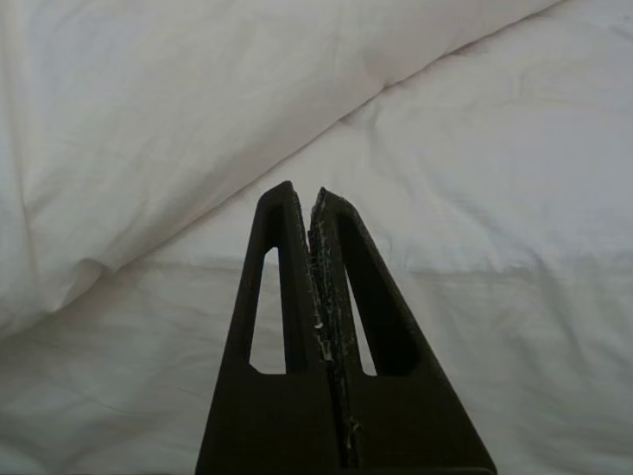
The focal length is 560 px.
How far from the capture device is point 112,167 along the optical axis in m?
0.310

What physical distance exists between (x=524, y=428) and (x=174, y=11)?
1.268ft

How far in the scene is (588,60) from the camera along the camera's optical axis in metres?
0.558

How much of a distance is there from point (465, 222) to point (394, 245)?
0.050 m

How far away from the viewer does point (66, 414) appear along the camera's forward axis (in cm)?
40.0

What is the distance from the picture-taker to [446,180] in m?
0.383

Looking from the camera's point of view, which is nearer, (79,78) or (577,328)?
(79,78)

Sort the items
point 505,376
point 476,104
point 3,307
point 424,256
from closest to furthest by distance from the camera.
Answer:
point 3,307
point 424,256
point 505,376
point 476,104

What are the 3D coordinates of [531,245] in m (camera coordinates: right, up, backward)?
(0.132, -0.005, -0.359)

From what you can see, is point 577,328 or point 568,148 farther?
point 568,148

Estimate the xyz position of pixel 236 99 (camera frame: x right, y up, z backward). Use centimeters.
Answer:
(-5.1, 8.6, -34.2)

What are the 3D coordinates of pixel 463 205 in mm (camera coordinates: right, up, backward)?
(94, 21, -372)

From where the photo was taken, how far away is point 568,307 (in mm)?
367

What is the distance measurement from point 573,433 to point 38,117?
1.377 feet

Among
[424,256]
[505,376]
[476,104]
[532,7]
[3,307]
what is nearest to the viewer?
[3,307]

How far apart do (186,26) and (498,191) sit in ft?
0.761

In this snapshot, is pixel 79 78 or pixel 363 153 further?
pixel 363 153

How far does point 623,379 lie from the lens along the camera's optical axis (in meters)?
0.389

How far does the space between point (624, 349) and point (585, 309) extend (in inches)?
1.61

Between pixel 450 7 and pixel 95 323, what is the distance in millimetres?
373

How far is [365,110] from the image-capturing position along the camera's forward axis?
43.9 cm

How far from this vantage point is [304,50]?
36.8cm

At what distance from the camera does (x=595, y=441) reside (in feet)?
1.396
